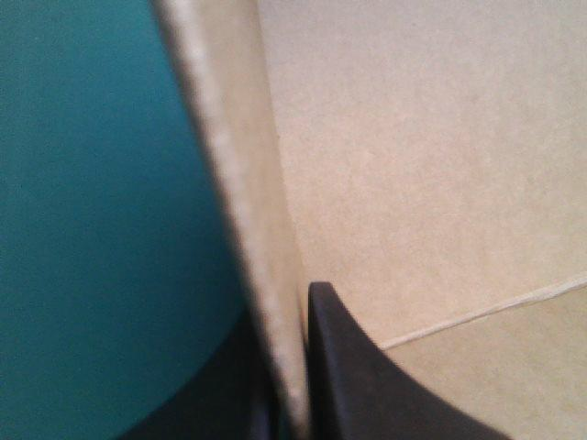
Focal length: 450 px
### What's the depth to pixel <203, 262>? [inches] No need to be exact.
9 inches

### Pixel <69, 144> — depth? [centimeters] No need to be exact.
23 centimeters

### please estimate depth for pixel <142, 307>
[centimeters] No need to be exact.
24 centimeters

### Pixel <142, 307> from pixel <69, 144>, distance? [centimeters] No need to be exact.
9 centimeters

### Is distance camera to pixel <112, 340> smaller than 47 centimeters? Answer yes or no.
yes

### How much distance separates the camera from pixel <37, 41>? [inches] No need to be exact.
9 inches

